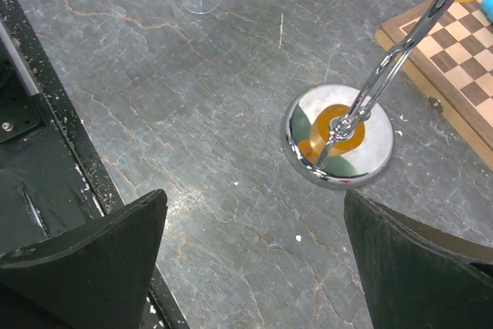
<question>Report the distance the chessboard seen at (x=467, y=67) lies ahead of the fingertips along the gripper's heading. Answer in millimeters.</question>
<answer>294mm.</answer>
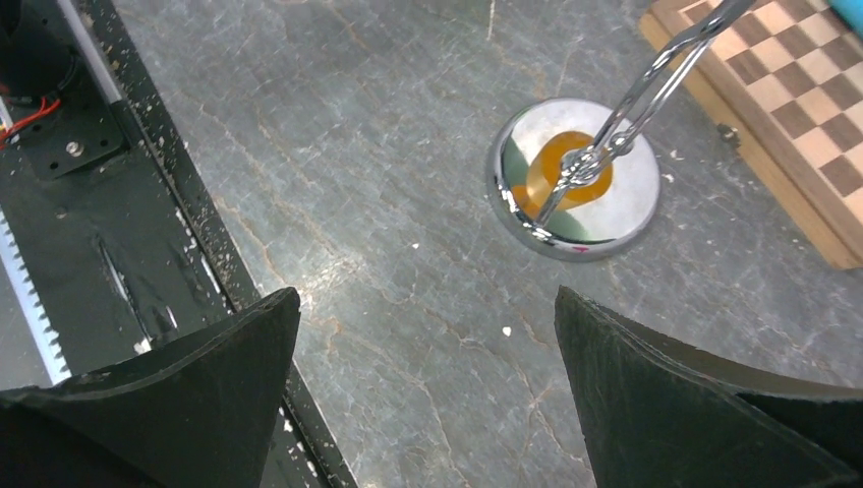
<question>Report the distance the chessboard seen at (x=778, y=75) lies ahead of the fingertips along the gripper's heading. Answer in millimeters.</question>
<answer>288mm.</answer>
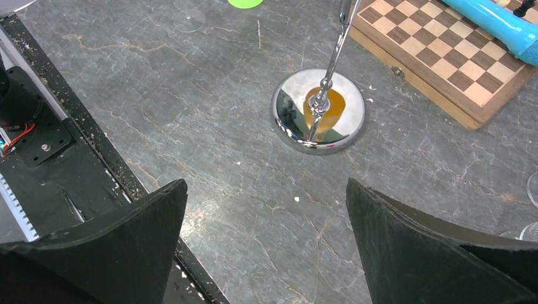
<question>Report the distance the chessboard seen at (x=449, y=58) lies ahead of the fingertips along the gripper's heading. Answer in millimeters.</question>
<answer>314mm.</answer>
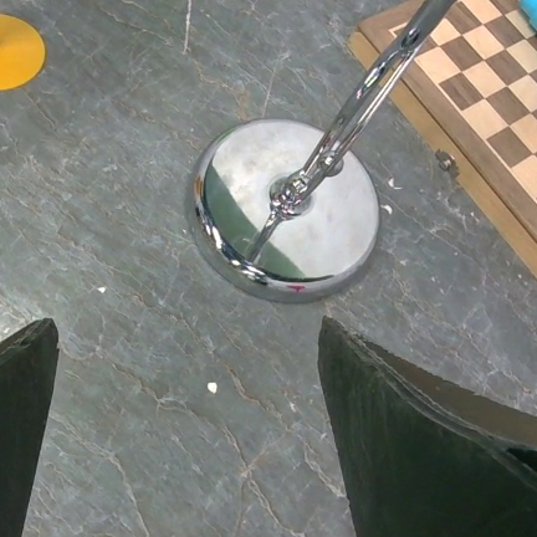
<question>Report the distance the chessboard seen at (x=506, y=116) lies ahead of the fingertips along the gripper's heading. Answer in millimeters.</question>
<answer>303mm.</answer>
